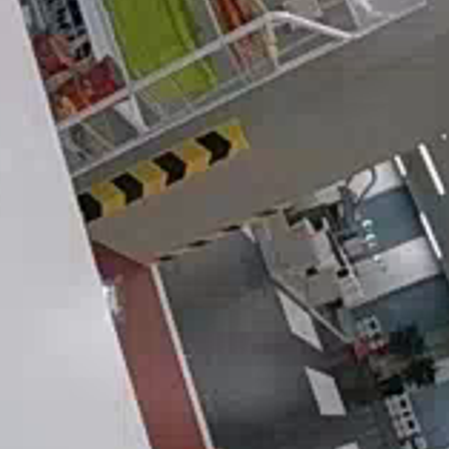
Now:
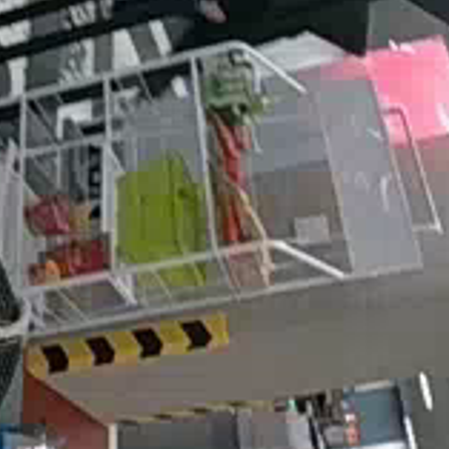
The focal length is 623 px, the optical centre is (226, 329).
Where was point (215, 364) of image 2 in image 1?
[239, 173]
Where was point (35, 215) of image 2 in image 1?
[39, 58]
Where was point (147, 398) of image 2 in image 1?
[180, 227]
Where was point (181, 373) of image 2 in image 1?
[208, 190]
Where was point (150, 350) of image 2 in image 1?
[174, 174]
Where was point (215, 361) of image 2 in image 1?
[239, 169]
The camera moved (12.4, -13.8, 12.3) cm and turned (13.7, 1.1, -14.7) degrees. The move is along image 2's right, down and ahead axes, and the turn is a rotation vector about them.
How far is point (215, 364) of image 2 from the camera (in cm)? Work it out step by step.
Same point in image 1: (239, 173)
Lens distortion: small
Corrected for the turn = (239, 173) rotated by (-13.7, -1.1, 14.7) degrees = (246, 330)
Shift in y = 330 - 364 = -34 px
Pixels from centre = 330 - 329 = 1 px
Depth = (focal length · move down - pixels from centre · move ahead) / shift = (623 · (-13.8) - 1 · 12.3) / (-34) = (-8597.4 - 12.3) / (-34) = -8609.7 / (-34) = 253.2 cm
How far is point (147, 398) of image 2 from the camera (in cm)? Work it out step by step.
Same point in image 1: (180, 227)
Lens distortion: small
Corrected for the turn = (180, 227) rotated by (-13.7, -1.1, 14.7) degrees = (177, 366)
Shift in y = 366 - 398 = -32 px
Pixels from centre = 366 - 329 = 37 px
Depth = (focal length · move down - pixels from centre · move ahead) / shift = (623 · (-13.8) - 37 · 12.3) / (-32) = (-8597.4 - 455.1) / (-32) = -9052.5 / (-32) = 282.9 cm
